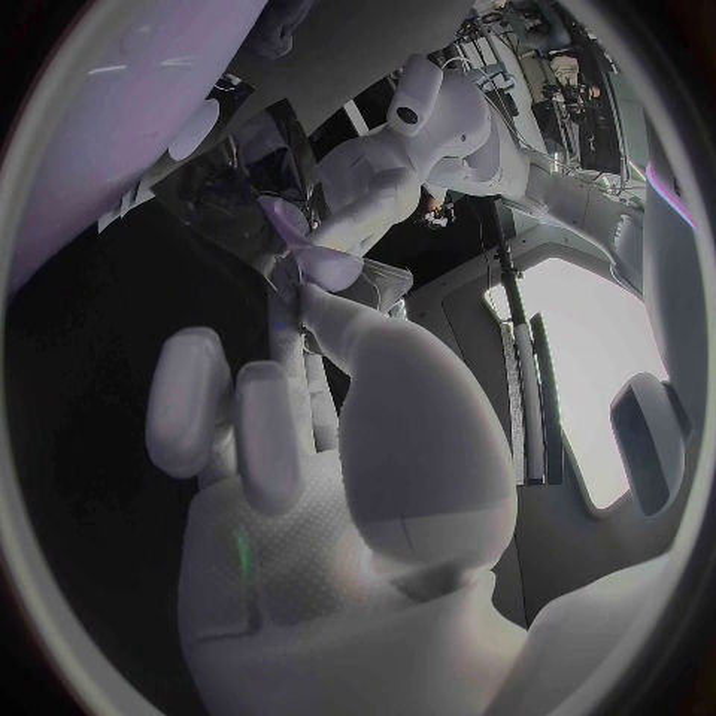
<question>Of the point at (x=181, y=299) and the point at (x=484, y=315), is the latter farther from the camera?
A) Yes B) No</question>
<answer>A</answer>
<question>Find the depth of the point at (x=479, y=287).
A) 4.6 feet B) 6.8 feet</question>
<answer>B</answer>
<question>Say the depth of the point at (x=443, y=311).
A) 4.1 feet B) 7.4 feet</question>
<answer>B</answer>
